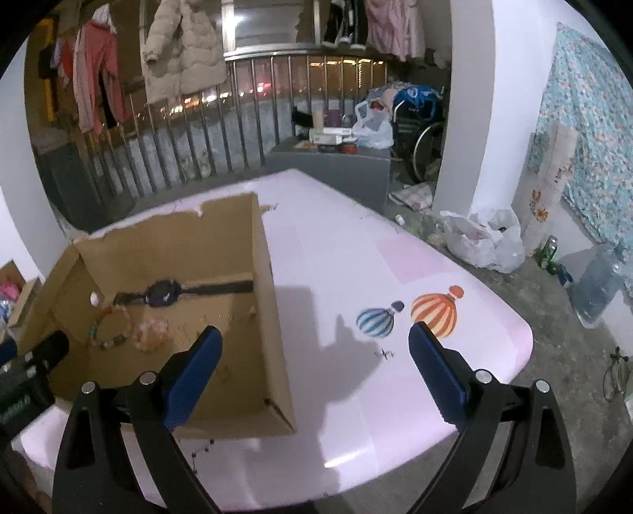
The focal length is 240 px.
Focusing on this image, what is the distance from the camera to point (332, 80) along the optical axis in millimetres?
1629

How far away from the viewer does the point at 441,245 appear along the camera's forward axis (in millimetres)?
1084

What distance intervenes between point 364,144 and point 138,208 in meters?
1.764

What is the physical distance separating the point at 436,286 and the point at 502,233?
3.320ft

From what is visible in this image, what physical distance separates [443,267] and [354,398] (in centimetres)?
21.4

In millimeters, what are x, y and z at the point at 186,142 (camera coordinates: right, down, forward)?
(-1041, -980, 1622)

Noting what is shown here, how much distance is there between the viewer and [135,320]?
0.253m

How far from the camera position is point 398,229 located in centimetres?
38.2

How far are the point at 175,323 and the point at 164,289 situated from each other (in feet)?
0.175

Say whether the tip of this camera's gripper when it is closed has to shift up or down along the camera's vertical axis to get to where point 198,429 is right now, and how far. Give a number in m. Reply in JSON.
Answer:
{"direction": "down", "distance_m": 0.073}

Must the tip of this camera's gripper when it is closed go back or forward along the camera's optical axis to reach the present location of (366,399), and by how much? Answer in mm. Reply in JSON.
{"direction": "forward", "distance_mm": 59}

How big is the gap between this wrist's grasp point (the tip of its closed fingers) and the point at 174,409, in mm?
85

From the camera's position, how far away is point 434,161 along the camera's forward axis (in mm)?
1396

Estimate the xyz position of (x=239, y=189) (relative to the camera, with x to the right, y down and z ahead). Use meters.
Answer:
(-0.172, -0.167, 0.526)

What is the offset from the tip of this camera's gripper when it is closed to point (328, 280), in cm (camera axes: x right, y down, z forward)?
(1.7, -1.3, 17.1)

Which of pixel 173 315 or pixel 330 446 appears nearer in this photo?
pixel 330 446

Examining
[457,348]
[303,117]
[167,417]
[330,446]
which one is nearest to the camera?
[167,417]

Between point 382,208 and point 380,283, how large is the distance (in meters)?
0.812

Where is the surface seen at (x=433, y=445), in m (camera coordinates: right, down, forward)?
(0.103, 0.158, 0.146)

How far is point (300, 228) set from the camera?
39.1cm

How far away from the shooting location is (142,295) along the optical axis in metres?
0.280

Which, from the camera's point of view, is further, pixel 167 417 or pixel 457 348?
pixel 457 348

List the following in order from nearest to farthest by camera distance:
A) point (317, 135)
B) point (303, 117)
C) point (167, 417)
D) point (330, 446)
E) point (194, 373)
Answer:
point (167, 417) → point (194, 373) → point (330, 446) → point (317, 135) → point (303, 117)

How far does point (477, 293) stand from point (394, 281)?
11.7 cm

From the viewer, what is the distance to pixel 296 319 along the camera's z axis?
0.852 feet

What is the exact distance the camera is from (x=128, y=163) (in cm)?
152.1
